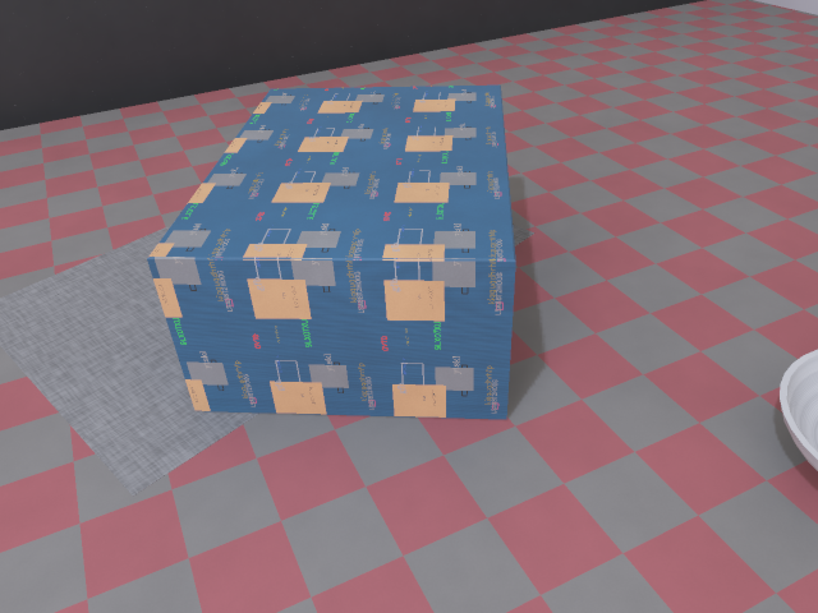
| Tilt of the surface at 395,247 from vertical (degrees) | 90° |
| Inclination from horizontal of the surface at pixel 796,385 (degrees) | 62° |
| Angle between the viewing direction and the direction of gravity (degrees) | 54° |
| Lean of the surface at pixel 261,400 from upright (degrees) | 0° |
